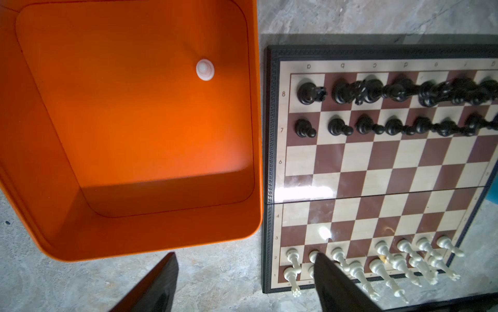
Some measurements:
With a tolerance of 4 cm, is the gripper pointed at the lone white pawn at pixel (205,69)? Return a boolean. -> false
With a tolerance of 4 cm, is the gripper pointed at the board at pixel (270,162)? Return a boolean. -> true
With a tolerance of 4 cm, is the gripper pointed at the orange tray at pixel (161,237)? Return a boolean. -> false
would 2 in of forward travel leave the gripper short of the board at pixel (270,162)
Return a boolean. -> true
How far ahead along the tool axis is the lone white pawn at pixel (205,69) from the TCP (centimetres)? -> 10.4 cm
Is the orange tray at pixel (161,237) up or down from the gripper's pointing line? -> down
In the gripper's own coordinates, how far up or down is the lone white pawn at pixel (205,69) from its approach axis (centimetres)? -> 8.5 cm up
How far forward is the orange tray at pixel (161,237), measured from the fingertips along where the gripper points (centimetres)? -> 5.4 cm
